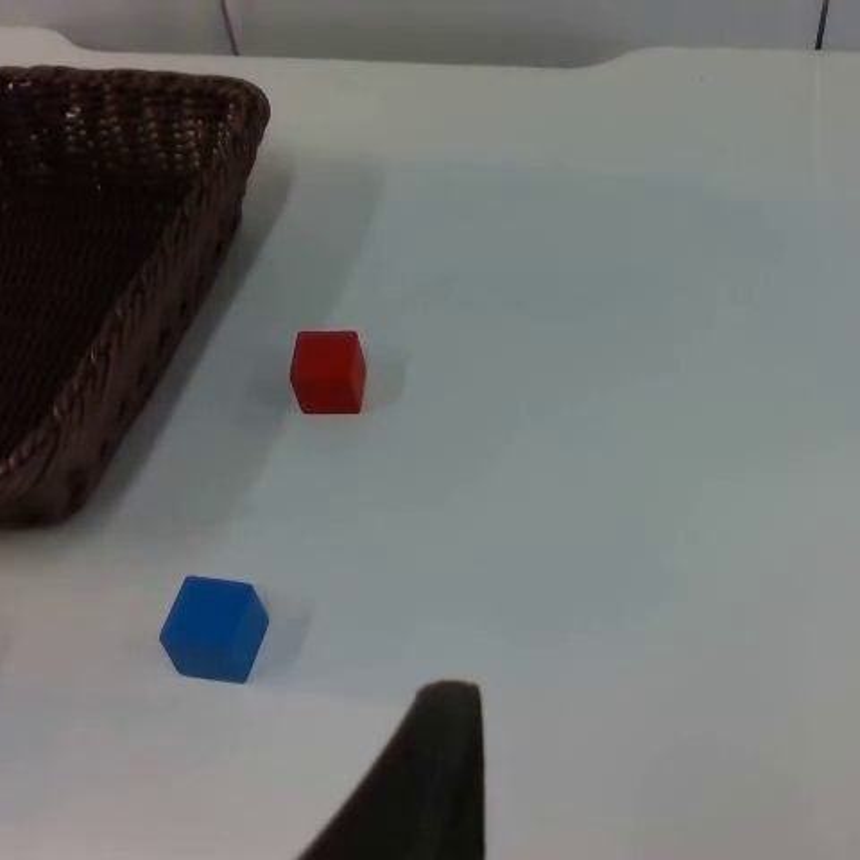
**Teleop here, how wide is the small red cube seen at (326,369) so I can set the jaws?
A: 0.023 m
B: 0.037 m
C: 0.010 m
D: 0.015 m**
B

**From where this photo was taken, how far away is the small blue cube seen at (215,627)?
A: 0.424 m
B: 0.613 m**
A

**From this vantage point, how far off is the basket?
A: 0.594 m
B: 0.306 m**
A

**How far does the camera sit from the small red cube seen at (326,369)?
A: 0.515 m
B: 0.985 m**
A

